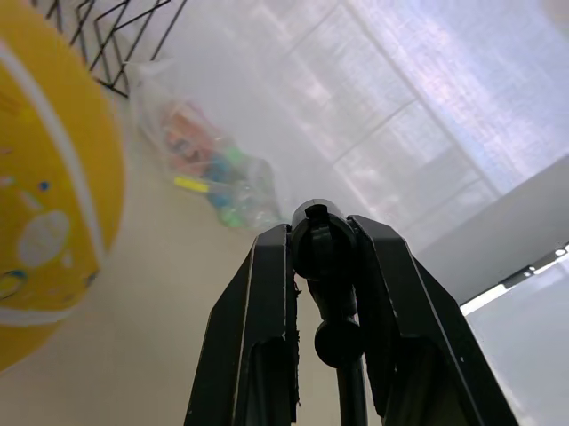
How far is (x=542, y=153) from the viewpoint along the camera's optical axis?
703mm

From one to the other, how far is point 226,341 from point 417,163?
0.764 m

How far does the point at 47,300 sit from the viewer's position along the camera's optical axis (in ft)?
0.421

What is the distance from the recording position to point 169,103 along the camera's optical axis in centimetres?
56.0

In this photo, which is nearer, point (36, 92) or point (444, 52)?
point (36, 92)

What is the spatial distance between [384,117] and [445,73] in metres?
0.140

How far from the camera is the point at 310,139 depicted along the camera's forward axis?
76.5cm

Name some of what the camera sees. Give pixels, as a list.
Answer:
- black needle fitting (322, 249)

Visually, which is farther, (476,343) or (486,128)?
(486,128)

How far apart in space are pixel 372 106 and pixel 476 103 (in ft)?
0.672

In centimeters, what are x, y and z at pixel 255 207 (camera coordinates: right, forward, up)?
(-4.8, 55.6, 0.7)

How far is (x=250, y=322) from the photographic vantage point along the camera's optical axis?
6.4cm

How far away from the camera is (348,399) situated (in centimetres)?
9.2

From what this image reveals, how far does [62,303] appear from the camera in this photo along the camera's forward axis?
0.454ft

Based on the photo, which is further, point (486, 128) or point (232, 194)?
point (486, 128)

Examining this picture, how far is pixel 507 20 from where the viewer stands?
631mm

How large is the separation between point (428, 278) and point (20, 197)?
0.392 ft

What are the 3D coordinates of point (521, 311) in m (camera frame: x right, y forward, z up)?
(0.560, 0.819, -0.236)
